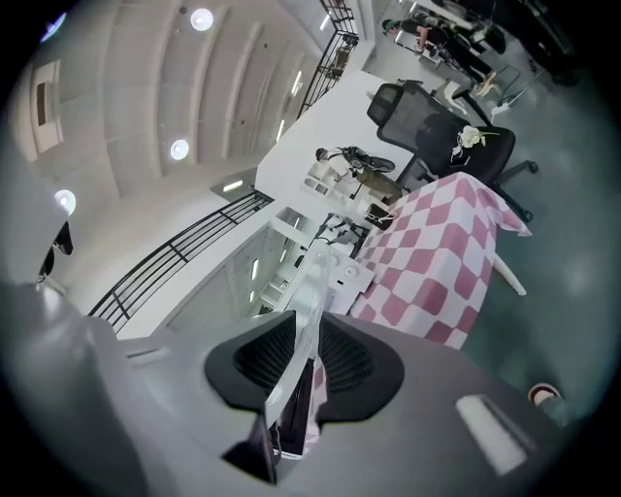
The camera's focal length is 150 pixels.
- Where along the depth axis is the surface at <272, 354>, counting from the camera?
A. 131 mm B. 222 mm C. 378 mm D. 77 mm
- D
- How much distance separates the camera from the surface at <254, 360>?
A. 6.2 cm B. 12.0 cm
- A
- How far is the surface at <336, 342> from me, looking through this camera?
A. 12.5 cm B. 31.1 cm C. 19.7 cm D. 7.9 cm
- D
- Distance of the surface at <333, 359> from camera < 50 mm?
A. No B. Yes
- A
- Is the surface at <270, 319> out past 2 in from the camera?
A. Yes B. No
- A
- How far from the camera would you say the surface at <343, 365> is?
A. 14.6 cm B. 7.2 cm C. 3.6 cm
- B
